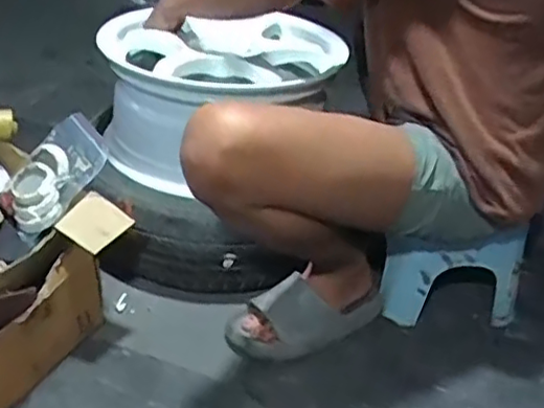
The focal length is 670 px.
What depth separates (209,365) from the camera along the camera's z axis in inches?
40.84

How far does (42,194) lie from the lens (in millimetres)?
1005

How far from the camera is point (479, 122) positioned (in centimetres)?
93.4

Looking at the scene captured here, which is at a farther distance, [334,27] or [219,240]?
[334,27]

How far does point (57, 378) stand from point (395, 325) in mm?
555

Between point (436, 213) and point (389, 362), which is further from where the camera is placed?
point (389, 362)

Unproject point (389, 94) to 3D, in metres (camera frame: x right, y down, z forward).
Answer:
(0.178, -0.166, 1.021)

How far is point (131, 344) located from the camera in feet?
3.505

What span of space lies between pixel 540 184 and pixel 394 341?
0.342 m

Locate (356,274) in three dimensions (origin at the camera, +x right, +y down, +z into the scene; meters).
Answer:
(0.137, 0.115, 1.093)

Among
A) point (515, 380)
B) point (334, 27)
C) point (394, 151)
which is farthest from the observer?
point (334, 27)

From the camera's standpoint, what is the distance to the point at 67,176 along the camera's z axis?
40.21 inches

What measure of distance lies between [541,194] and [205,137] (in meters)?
0.492

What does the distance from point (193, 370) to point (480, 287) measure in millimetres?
483

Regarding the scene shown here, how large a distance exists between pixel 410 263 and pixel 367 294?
3.54 inches

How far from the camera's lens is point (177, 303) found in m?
1.151

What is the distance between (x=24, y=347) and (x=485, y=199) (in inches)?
26.55

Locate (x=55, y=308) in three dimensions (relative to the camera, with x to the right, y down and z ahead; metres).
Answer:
(-0.315, 0.152, 0.973)

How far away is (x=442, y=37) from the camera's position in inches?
36.73

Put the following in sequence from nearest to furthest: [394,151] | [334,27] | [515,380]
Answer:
[394,151]
[515,380]
[334,27]

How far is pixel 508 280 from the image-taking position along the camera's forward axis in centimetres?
108.8

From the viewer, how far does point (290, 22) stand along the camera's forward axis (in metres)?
1.329
